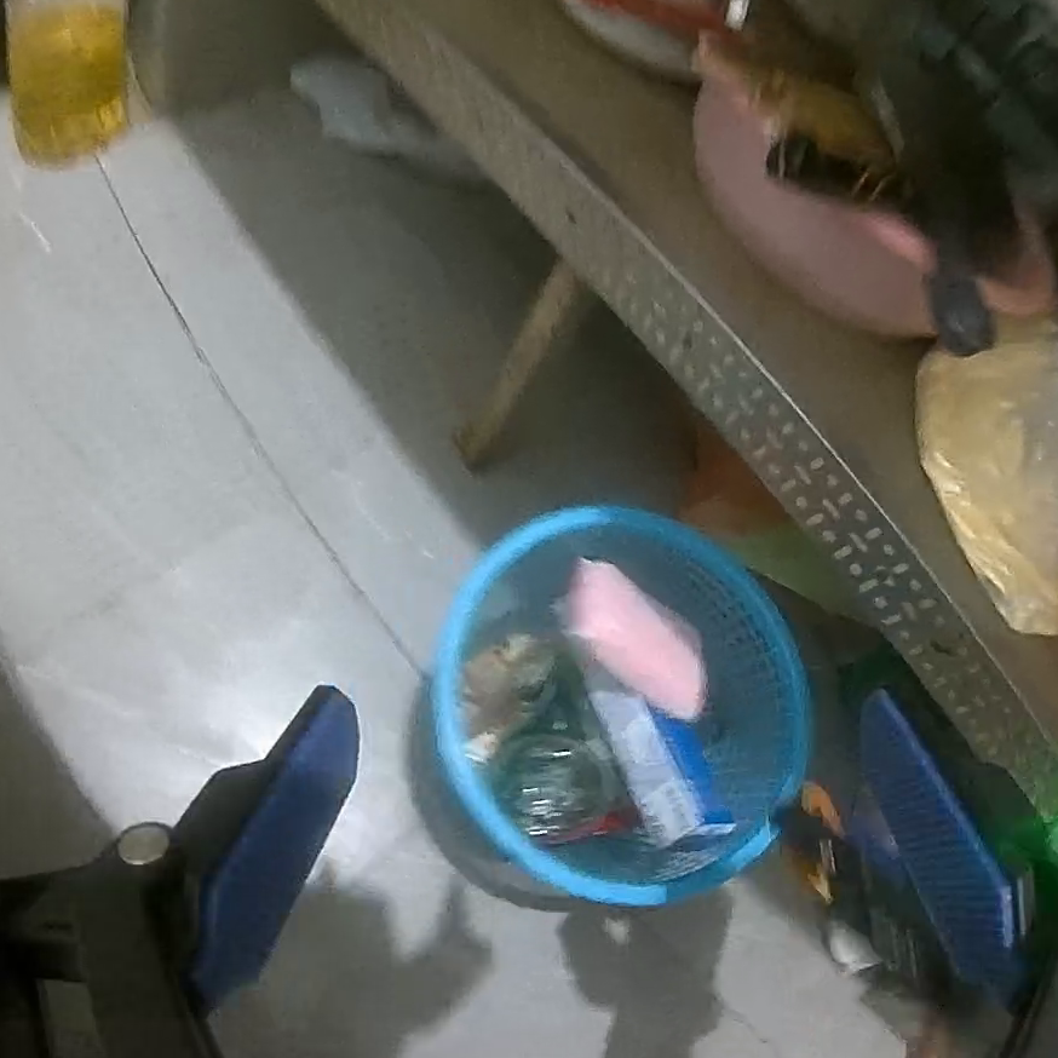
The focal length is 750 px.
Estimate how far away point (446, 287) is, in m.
0.789
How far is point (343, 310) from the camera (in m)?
0.724
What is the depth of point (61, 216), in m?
0.621
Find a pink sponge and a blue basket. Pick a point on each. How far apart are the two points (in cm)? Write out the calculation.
Pink sponge: at (638, 640), depth ≈ 47.5 cm
Blue basket: at (752, 728), depth ≈ 50.8 cm
Gap in the image plane ≈ 11.0 cm
Depth gap = 50.8 - 47.5 = 3.3 cm
Distance = sqrt(gap in the image plane^2 + depth gap^2) = sqrt(11.0^2 + 3.3^2) = 11.5 cm
